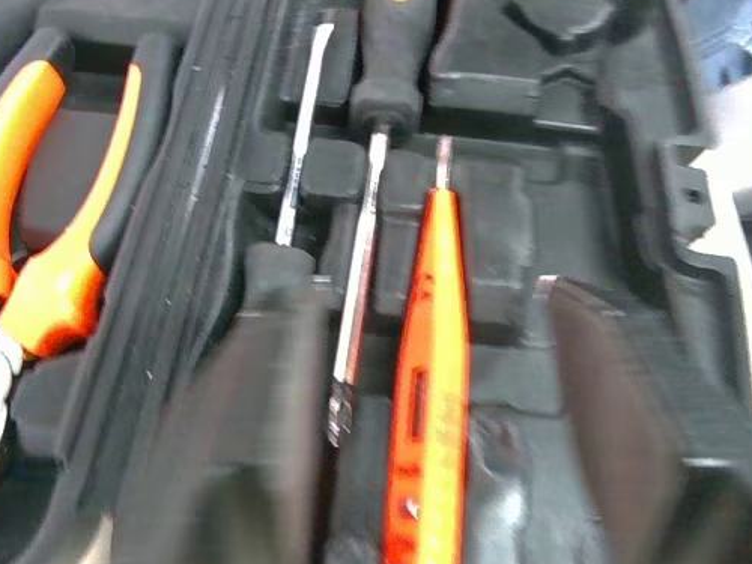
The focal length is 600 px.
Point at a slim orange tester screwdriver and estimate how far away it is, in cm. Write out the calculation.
Location: (429, 385)
Endpoints: (396, 373), (470, 377)
Apparent size = sqrt((470 - 396)^2 + (377 - 373)^2) = 74 px
Actual size ≈ 1.8 cm
Distance = focal length * actual size / apparent size = 600 * 1.8 / 74 = 14.6 cm
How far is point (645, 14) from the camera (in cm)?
20.4
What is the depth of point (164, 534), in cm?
6.6
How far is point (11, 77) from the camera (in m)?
0.17
